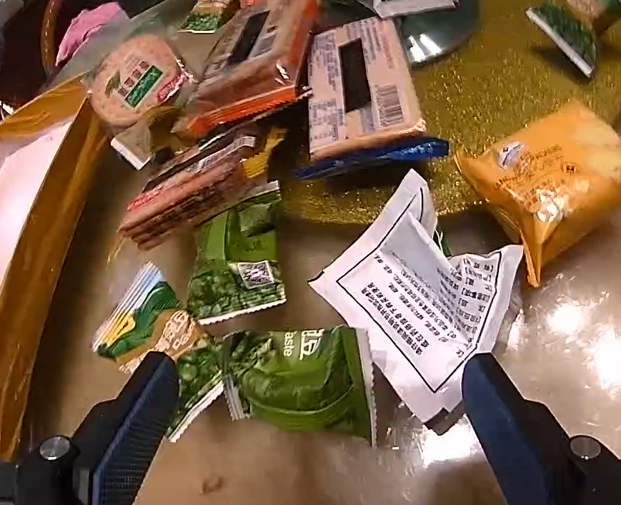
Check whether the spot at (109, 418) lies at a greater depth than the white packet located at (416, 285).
no

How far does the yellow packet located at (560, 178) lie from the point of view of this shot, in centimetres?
Roughly 13.0 centimetres.

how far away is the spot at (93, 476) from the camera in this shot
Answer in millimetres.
I'd say 65 millimetres.

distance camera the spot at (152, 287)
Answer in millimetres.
It's 167 millimetres away.

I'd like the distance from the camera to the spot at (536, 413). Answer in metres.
Looks like 0.080 metres.

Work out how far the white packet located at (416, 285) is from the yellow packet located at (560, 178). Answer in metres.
approx 0.063 metres

